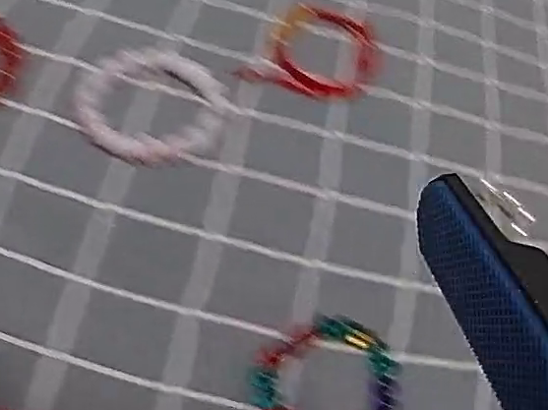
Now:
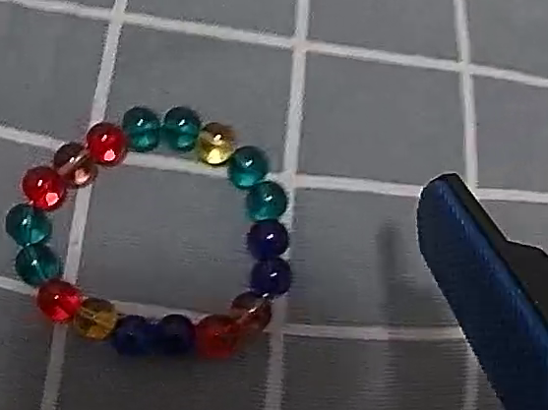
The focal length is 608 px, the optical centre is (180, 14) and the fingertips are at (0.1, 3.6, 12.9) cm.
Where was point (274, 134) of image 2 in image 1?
[388, 330]
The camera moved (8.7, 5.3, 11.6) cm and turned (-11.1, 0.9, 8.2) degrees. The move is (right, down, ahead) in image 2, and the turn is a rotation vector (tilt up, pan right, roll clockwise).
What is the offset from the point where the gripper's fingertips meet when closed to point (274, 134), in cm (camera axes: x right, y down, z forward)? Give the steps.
In image 1: (388, 330)
Lens distortion: too large to triangulate
Depth by eye ≈ 14.8 cm
Right of the camera = (x - centre x) × depth / focal length = (274 - 180) × 14.8 / 608 = 2.3 cm
Down from the camera = (y - centre y) × depth / focal length = (134 - 14) × 14.8 / 608 = 2.9 cm
From the fingertips = (right, down, depth) - fingertips = (2.3, 2.9, 14.8) - (0.1, 3.6, 12.9) = (2.2, -0.7, 1.9) cm
Would the fingertips close on that exact spot? no
